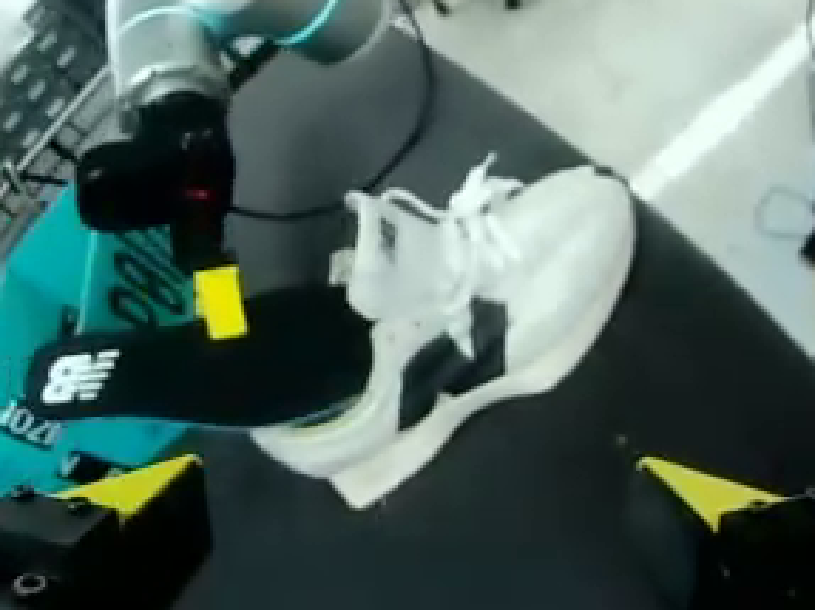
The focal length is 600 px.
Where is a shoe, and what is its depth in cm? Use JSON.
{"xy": [487, 293], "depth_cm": 35.3}
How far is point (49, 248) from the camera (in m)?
0.780
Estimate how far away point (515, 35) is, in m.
2.076
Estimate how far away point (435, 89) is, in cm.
65.4
